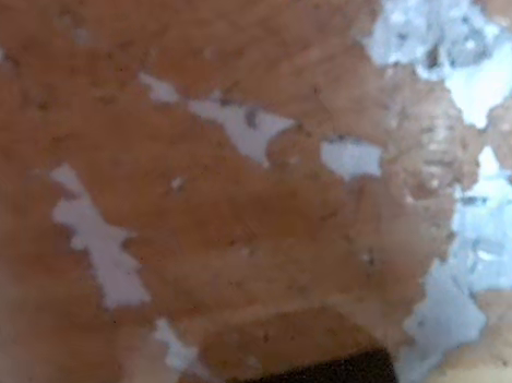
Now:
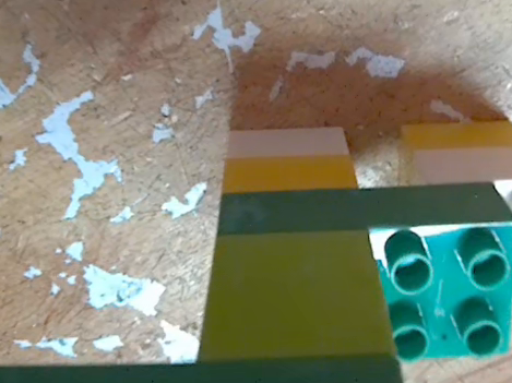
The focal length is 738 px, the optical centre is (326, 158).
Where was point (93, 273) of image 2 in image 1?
out of view
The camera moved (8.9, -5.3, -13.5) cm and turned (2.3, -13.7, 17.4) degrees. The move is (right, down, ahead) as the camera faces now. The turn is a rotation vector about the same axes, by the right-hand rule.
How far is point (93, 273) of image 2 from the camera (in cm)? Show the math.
In image 1: out of view, so can't triangulate
Depth: about 21.3 cm
